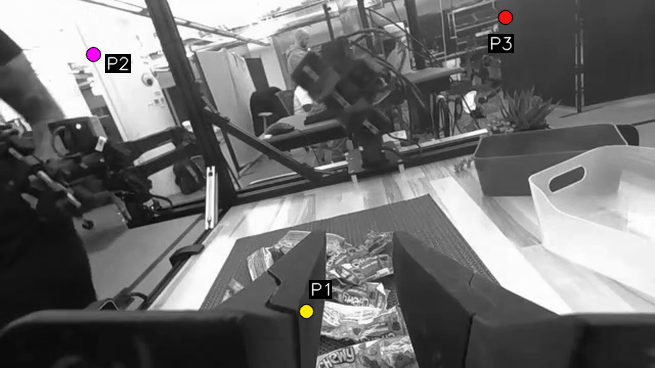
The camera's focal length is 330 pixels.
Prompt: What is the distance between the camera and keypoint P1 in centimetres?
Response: 6.7

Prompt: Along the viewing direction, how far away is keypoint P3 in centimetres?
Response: 334.1

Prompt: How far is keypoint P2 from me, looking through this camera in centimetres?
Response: 314.8

